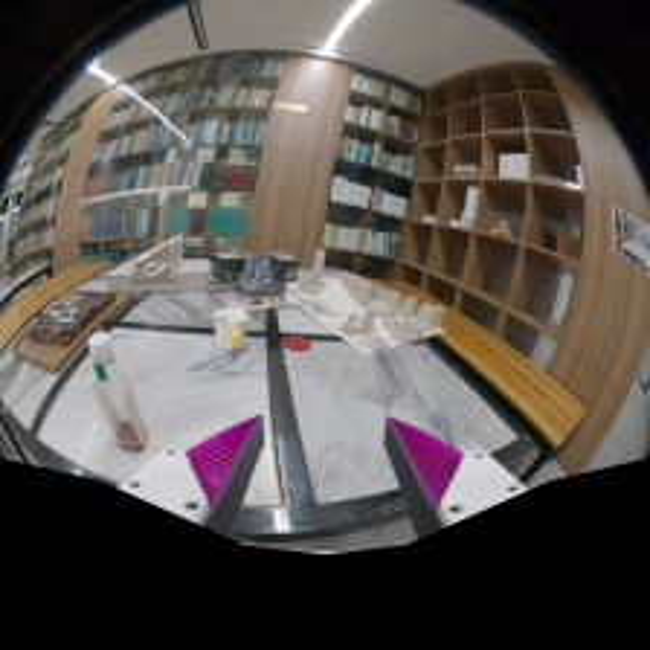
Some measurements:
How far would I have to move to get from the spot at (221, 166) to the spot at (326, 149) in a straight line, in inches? Somewhere around 41.7 in.
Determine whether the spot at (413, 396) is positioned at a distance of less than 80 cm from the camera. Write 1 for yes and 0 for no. 1
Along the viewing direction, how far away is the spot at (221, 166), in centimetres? 197.1 cm from the camera.
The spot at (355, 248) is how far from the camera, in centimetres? The camera is 266.3 cm from the spot at (355, 248).
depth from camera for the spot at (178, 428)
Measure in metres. Roughly 0.379 m.
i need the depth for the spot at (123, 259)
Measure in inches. That's 80.3 in.
